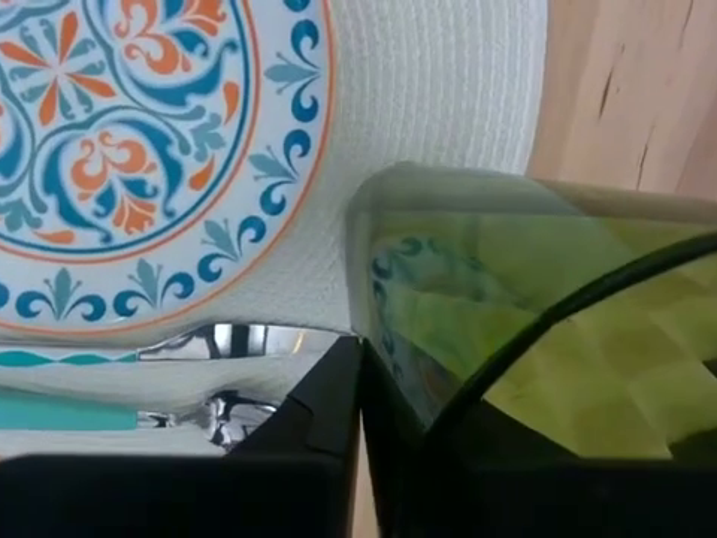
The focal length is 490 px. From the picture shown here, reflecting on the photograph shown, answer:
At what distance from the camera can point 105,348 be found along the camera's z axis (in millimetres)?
207

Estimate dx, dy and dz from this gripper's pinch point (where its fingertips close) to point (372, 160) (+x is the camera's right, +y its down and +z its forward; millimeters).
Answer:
(5, -66, 101)

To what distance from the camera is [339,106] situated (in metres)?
0.200

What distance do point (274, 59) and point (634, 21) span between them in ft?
0.510

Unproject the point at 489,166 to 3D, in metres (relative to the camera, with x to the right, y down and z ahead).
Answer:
(0.058, -0.046, 0.222)

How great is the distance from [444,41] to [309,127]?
0.068 meters

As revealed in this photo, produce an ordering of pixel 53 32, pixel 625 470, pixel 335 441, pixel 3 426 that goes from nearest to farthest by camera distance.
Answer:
pixel 625 470 < pixel 335 441 < pixel 53 32 < pixel 3 426

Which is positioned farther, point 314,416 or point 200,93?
point 200,93

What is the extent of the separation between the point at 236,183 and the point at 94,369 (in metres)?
0.113

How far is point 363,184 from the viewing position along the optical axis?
0.699 feet

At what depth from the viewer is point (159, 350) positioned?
21.6 cm

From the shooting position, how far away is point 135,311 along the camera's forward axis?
0.638ft

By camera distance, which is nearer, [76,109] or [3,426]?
[76,109]

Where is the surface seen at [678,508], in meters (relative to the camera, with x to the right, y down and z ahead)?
(0.023, 0.017, 0.036)

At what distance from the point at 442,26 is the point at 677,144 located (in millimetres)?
129

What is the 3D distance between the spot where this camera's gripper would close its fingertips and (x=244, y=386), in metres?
0.143

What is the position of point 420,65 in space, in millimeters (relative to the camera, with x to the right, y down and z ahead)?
(25, -84, 201)

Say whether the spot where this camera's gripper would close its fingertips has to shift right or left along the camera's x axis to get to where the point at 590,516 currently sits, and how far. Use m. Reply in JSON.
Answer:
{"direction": "right", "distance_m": 0.016}

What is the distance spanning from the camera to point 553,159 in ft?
0.751

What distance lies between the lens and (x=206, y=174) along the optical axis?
0.628 ft

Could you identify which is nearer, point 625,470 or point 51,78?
point 625,470

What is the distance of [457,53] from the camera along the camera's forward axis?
20.3 cm

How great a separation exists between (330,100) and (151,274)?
10.2 centimetres

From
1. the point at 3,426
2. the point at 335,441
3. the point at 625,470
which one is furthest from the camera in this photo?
the point at 3,426

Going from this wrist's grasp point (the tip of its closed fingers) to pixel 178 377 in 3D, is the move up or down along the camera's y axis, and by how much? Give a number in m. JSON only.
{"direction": "down", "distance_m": 0.033}

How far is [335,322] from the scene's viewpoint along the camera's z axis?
0.233m

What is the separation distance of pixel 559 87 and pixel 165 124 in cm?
16.9
